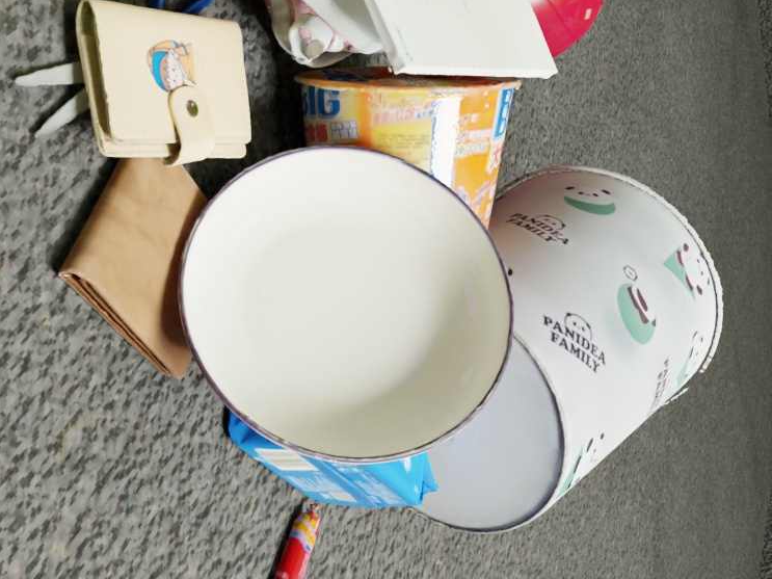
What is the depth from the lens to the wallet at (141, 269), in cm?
53.9
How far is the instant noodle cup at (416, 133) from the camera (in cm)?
65.7
